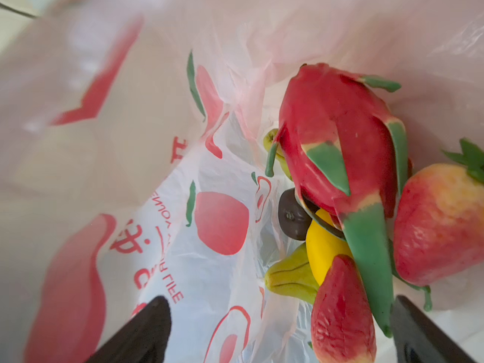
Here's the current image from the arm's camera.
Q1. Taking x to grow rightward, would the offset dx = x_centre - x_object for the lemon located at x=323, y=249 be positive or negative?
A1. Negative

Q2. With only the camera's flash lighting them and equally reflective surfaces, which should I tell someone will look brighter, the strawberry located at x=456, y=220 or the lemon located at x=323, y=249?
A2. The strawberry

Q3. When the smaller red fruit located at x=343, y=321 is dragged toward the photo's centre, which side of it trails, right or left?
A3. Right

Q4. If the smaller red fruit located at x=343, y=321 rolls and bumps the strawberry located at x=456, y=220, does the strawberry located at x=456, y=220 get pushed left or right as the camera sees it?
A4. Right

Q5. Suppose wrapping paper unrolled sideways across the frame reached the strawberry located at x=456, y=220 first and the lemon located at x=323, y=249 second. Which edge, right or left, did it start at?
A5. Right

